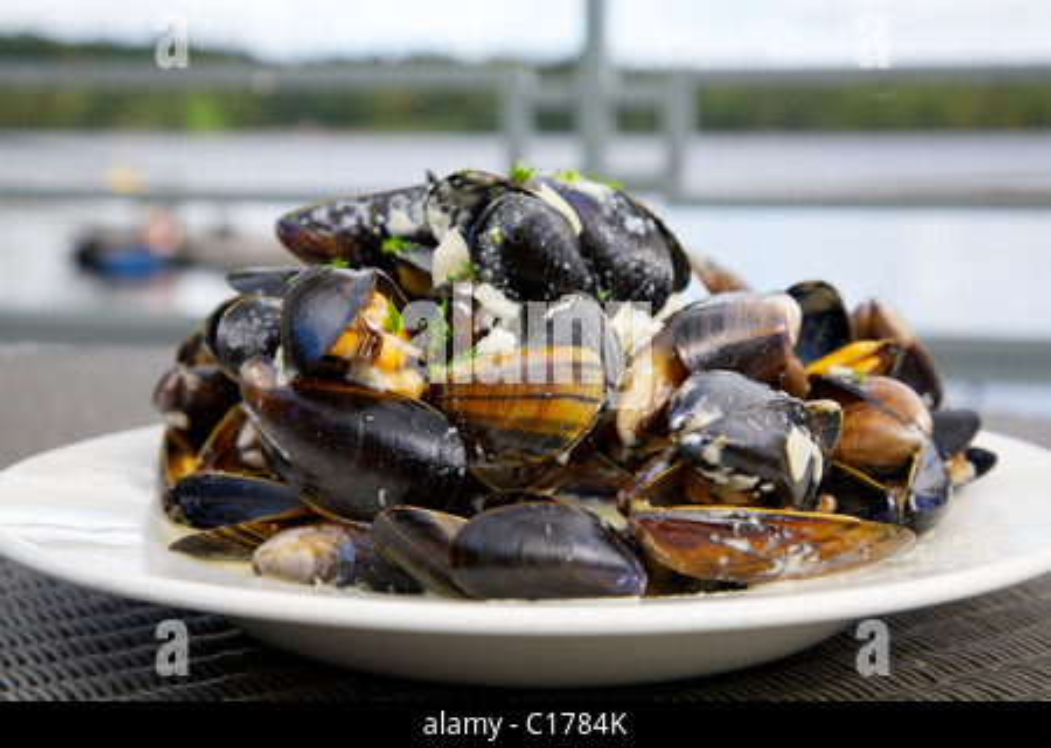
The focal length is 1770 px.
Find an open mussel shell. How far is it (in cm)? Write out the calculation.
Position in the image: (762, 543)
Endpoints: (634, 536), (909, 545)
Size in the image = √((909 − 634)² + (545 − 536)²) = 275 px
Real size ≈ 5.9 cm
Depth = focal length × real size / size in the image = 1770 × 5.9 / 275 = 38.0 cm
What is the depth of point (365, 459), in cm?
39.8
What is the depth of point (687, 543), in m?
0.37
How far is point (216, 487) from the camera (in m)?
0.43
